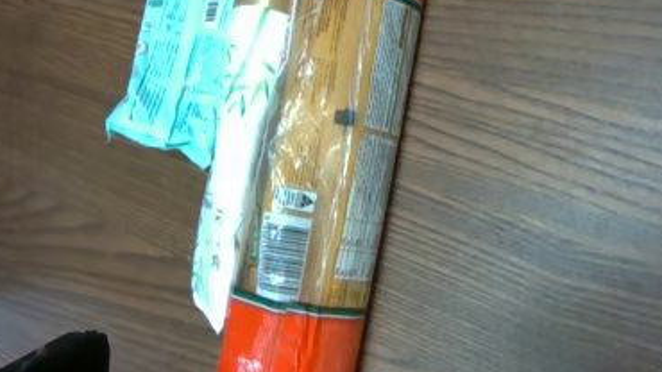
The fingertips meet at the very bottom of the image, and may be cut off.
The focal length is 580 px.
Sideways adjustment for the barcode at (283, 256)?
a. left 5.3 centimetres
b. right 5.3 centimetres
a

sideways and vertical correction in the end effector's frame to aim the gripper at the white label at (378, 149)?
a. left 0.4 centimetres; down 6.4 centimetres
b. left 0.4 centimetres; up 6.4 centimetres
a

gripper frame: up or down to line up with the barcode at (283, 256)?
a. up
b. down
b

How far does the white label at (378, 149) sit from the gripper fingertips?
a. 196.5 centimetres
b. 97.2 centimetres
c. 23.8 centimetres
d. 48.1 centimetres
c

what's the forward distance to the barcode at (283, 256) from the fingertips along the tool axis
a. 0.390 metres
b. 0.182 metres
b

